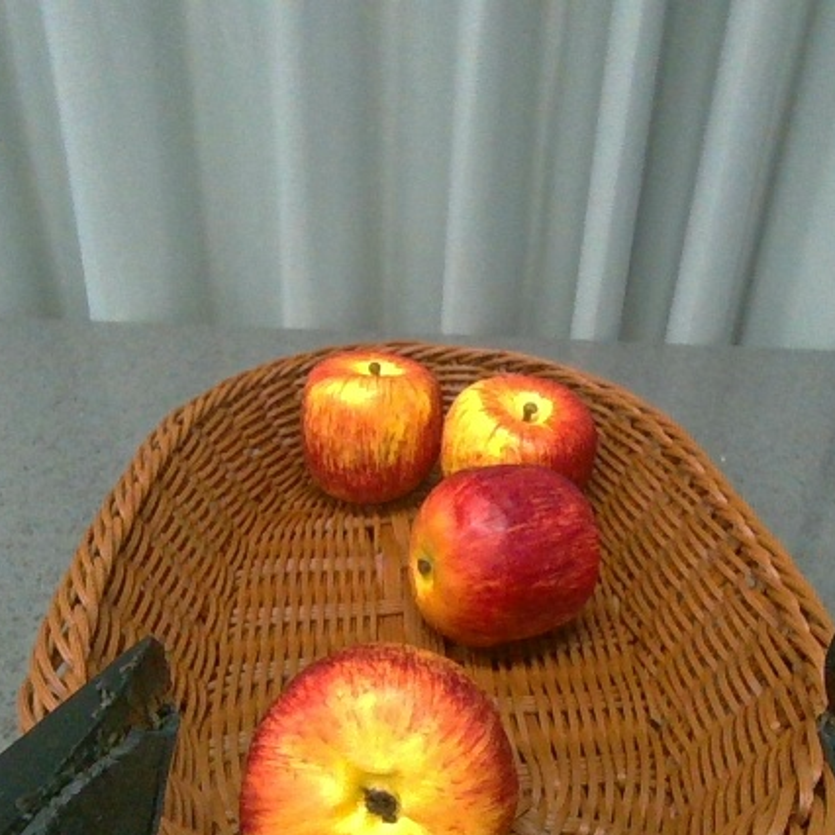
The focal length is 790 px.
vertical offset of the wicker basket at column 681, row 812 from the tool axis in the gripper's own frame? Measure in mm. Move 135 mm down.
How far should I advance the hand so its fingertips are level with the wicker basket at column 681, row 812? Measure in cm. About 7.6 cm, forward only.
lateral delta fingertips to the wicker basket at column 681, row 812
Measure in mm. About 73 mm to the right, I think.
